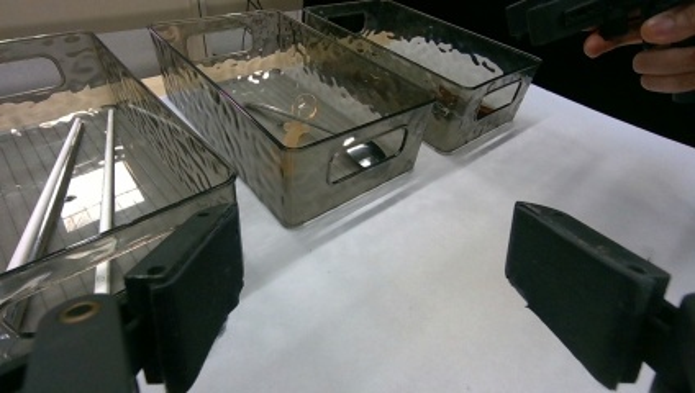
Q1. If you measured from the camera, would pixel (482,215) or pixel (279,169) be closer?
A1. pixel (279,169)

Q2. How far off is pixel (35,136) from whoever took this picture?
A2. ~13 in

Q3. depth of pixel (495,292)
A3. ~10 in

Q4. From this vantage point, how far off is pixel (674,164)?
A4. ~17 in

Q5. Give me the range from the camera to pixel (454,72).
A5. ~19 in

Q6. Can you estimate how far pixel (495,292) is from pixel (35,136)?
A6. ~16 in

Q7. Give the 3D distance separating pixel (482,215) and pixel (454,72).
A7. ~10 in

